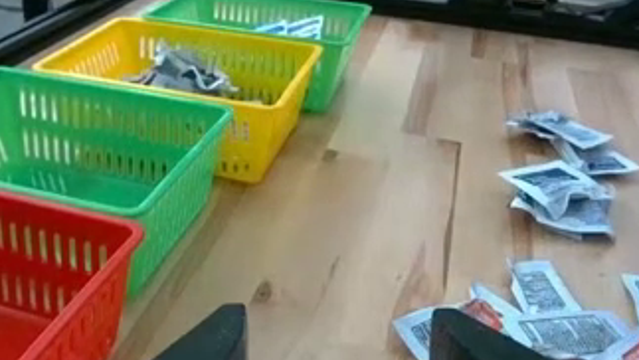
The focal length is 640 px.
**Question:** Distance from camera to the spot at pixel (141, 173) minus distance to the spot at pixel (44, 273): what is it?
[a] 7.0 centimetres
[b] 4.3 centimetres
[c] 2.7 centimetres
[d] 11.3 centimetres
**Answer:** d

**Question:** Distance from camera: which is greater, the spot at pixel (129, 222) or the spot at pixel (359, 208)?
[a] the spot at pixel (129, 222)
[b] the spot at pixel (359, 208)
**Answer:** b

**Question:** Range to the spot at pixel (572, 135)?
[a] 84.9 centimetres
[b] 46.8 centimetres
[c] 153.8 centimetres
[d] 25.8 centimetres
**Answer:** b

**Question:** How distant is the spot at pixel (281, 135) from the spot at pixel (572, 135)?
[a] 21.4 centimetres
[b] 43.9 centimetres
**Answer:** a

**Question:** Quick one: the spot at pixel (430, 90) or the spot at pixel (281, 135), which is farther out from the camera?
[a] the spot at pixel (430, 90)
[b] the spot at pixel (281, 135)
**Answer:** a

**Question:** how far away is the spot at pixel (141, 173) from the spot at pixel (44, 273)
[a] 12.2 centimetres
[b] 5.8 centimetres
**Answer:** a

